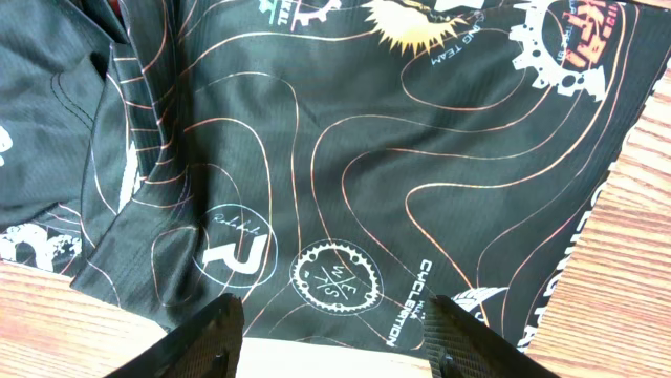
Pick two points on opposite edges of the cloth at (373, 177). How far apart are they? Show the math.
Physical size ~ 23.0 cm
Endpoints: (59, 177), (604, 177)
Size in the image = 604 - 59 = 545 px
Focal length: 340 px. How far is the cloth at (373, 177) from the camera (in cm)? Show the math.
Distance from the camera = focal length * physical size / size in the image = 340 * 23.0 / 545 = 14.3 cm
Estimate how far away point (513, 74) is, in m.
0.125
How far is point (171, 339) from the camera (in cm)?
6.6
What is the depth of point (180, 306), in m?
0.173
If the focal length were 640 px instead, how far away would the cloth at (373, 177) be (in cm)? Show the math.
Distance from the camera = focal length * physical size / size in the image = 640 * 23.0 / 545 = 27.0 cm
